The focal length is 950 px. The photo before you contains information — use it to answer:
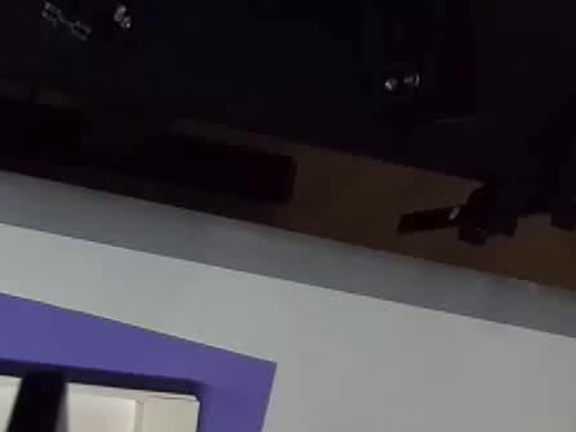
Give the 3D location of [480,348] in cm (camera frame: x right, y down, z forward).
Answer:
(13.6, 9.7, 70.7)

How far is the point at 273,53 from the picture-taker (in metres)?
0.80

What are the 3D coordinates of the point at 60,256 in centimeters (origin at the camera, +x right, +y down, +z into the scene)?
(-14.9, 2.6, 61.0)

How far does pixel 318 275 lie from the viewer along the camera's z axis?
671 millimetres

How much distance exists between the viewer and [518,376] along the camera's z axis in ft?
2.35

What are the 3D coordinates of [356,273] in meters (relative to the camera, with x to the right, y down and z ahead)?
(0.046, 0.041, 0.681)

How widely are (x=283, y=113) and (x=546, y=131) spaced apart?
242 millimetres

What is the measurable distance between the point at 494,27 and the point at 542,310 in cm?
26.8

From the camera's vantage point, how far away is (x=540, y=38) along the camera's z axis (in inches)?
34.68

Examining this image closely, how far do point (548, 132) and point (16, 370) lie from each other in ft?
1.71

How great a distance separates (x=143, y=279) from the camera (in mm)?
627

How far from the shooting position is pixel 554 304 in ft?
2.40

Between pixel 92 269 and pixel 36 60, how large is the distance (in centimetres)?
20.9

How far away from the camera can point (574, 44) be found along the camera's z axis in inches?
35.10

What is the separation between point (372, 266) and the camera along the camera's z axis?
685mm

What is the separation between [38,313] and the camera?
603mm
